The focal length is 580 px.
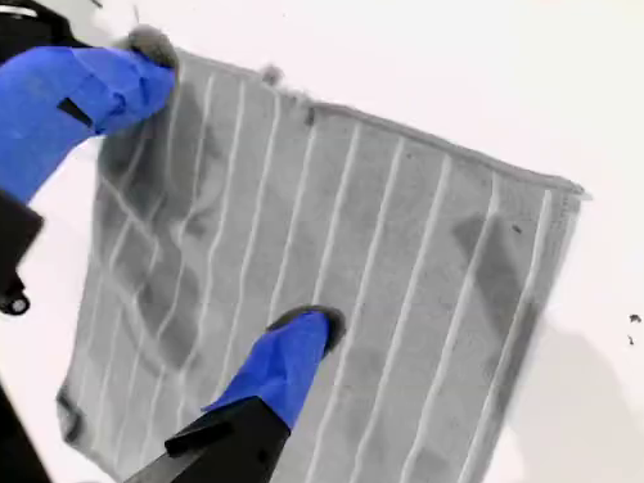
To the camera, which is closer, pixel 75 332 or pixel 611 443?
pixel 611 443

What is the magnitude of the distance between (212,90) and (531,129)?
172 millimetres

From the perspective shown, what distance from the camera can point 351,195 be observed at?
0.879ft

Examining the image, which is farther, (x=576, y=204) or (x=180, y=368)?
(x=180, y=368)

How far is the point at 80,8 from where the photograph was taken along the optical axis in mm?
383

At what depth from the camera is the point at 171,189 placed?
33.3 cm

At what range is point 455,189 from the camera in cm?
24.1

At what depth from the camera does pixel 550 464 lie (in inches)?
8.82

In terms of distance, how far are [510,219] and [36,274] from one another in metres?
0.33

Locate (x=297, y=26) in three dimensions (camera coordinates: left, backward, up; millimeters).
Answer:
(12, -294, 107)

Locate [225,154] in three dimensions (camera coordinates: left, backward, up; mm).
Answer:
(50, -310, 45)

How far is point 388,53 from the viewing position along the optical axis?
0.866ft

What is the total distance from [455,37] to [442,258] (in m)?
0.09

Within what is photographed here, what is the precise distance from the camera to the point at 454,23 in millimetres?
244

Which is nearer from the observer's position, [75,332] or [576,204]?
[576,204]

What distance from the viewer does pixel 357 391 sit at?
269mm

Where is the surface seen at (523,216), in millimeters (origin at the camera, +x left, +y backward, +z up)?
(-80, -226, 10)

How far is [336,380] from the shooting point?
0.905 feet

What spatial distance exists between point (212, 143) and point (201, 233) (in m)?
0.05

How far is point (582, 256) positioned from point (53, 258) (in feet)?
1.10

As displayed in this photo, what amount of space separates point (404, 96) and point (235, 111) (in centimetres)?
9.5
